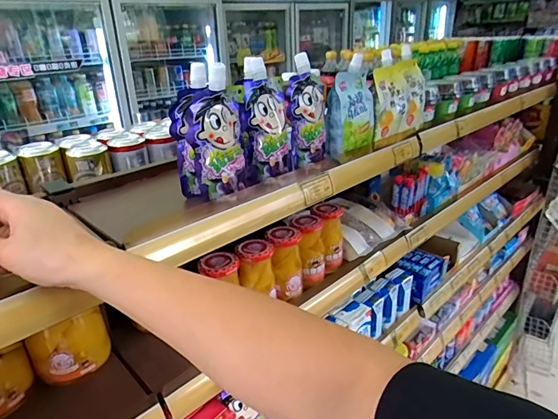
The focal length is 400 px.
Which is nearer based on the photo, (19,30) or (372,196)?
(372,196)

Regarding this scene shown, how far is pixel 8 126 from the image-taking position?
1.727m

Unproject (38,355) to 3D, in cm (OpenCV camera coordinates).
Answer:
(-31.9, 19.4, 53.1)

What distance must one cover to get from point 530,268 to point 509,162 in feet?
1.904

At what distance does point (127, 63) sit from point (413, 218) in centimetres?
160.9

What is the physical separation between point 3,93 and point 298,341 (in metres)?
1.889

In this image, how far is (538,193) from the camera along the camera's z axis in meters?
1.452

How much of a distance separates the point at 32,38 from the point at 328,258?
1.764 metres

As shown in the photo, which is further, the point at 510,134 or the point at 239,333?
the point at 510,134

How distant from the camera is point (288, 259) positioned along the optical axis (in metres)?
0.652

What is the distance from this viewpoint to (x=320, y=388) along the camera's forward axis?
0.916ft

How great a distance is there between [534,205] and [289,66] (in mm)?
1786

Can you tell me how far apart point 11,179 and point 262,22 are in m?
2.189

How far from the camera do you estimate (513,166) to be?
1.225 meters

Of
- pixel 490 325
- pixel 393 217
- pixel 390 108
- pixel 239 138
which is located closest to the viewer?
pixel 239 138

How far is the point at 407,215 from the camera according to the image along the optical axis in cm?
89.0

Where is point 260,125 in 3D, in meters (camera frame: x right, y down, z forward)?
(-0.024, -0.110, 0.524)

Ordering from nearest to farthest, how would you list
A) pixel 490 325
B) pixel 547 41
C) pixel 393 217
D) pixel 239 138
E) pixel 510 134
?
pixel 239 138, pixel 393 217, pixel 510 134, pixel 547 41, pixel 490 325

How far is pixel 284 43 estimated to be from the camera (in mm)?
2675

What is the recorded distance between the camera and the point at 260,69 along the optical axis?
52.2 centimetres

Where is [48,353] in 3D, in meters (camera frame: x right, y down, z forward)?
(-0.304, 0.190, 0.528)

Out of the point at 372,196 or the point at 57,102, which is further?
the point at 57,102

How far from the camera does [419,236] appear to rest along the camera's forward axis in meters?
0.898
